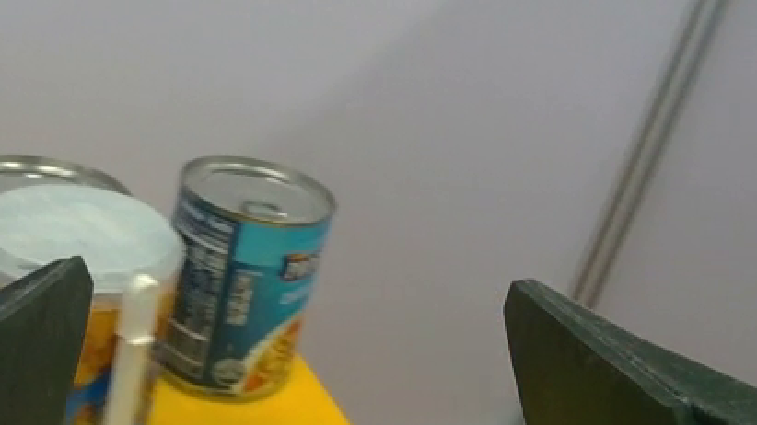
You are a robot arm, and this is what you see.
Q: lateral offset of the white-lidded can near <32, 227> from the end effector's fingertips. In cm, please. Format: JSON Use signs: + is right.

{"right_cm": -8}

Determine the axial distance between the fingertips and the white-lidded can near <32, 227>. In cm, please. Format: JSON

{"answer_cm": 5}

